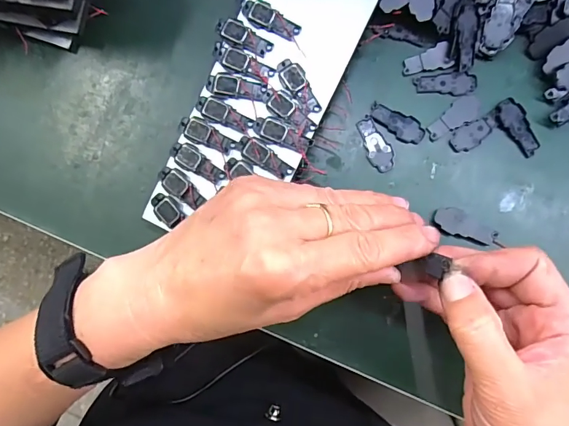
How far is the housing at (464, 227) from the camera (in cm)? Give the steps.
Edge pixels: (433, 215), (498, 234)
True span ≈ 4.4 cm
Apparent span = sqrt((498 - 433)^2 + (234 - 215)^2) = 68 px
Focal length ≈ 420 px
Depth = focal length * true span / apparent span = 420 * 4.4 / 68 = 27.2 cm
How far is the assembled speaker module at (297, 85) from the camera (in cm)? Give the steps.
Edge pixels: (285, 59), (310, 112)
True span ≈ 3.9 cm
Apparent span = sqrt((310 - 285)^2 + (112 - 59)^2) = 59 px
Depth = focal length * true span / apparent span = 420 * 3.9 / 59 = 27.8 cm
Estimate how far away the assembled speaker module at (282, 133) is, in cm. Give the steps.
Edge pixels: (255, 121), (309, 146)
True span ≈ 3.9 cm
Apparent span = sqrt((309 - 255)^2 + (146 - 121)^2) = 60 px
Depth = focal length * true span / apparent span = 420 * 3.9 / 60 = 27.3 cm
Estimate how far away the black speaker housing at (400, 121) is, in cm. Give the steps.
Edge pixels: (370, 114), (424, 136)
True span ≈ 4.0 cm
Apparent span = sqrt((424 - 370)^2 + (136 - 114)^2) = 58 px
Depth = focal length * true span / apparent span = 420 * 4.0 / 58 = 29.0 cm
